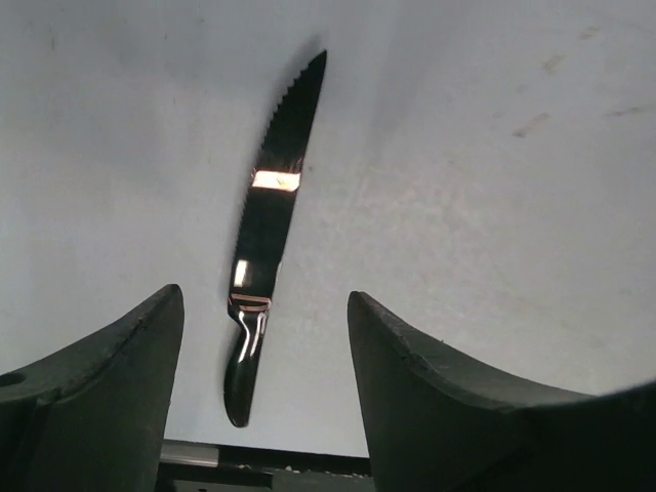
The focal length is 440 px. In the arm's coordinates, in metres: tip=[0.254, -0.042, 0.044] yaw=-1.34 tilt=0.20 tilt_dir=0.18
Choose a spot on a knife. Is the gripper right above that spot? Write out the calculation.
Knife: pixel (276, 176)
Where the gripper would land: (262, 239)
Error right in the picture: about 0.006 m
Error up in the picture: about 0.028 m
Picture right, in the arm's axes = (cos(yaw), sin(yaw)) = (cos(-1.34), sin(-1.34)) = (0.229, -0.973)
Picture up, in the arm's axes = (-sin(yaw), cos(yaw)) = (0.973, 0.229)
Move = error right * picture right + error up * picture up = 0.006 * (0.229, -0.973) + 0.028 * (0.973, 0.229) = (0.029, 0.001) m
Goal = tip + move = (0.254, -0.042) + (0.029, 0.001) = (0.283, -0.041) m
Length of the move = sqrt(0.029^2 + 0.001^2) = 0.029 m
Lined up (within 0.02 m)? 0.029 >= 0.02, so no
